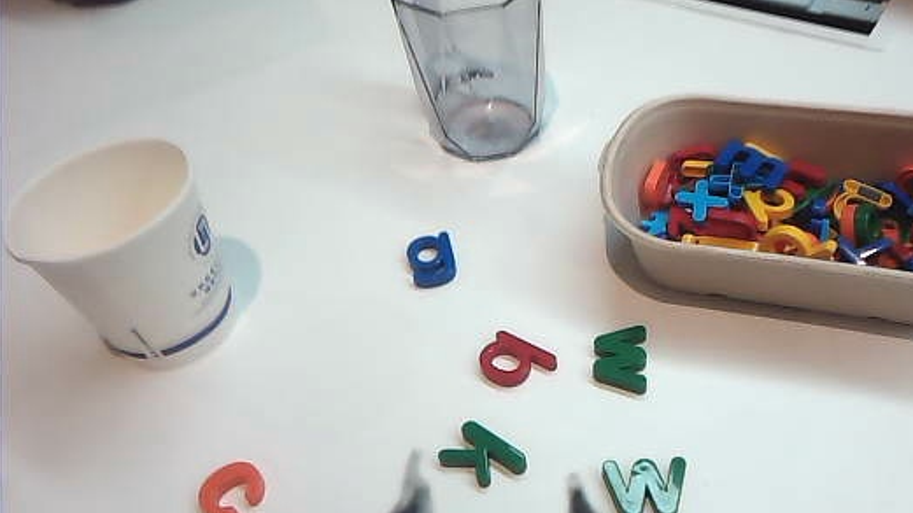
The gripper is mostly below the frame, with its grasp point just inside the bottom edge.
Input: How far must I push the gripper forward so the fingertips line up with the paper cup at pixel x=141, y=296?
[A] 19 centimeters
[B] 9 centimeters
[C] 41 centimeters
Output: A
Input: Would you say the paper cup at pixel x=141, y=296 is left or right of the gripper?
[A] left
[B] right
Output: A
